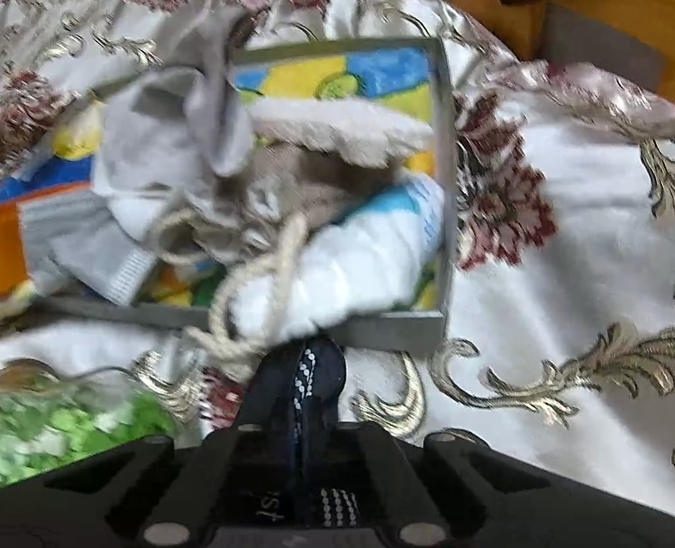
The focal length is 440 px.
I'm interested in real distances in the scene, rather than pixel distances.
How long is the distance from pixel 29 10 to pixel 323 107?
23.13 inches

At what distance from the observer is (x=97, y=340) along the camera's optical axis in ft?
0.73

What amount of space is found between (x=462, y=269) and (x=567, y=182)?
0.245ft

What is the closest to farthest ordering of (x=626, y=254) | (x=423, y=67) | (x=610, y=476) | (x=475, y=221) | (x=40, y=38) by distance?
(x=610, y=476), (x=626, y=254), (x=475, y=221), (x=423, y=67), (x=40, y=38)

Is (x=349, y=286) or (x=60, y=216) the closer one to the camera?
(x=349, y=286)

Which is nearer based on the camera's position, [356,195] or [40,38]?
[356,195]

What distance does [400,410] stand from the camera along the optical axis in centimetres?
18.6

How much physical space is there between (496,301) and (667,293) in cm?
9.0

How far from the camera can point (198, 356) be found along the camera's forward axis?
205 millimetres

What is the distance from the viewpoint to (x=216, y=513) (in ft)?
0.19

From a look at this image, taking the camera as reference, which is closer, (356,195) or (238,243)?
(238,243)

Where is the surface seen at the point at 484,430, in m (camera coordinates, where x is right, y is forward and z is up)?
(0.066, 0.177, -0.068)

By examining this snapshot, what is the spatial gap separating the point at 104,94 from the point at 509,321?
42.6cm

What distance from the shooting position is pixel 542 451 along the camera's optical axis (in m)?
0.17

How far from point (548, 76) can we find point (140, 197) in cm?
33.3

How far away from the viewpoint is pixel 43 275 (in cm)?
18.9

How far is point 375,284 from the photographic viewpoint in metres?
0.16

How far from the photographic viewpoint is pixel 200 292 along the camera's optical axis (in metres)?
0.21

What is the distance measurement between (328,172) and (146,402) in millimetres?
123

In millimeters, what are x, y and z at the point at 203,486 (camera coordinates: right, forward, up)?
(-23, 66, -36)

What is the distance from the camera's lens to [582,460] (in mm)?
159

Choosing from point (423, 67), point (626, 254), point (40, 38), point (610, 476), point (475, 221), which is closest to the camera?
point (610, 476)

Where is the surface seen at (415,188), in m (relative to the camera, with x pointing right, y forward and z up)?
(0.038, 0.206, 0.041)
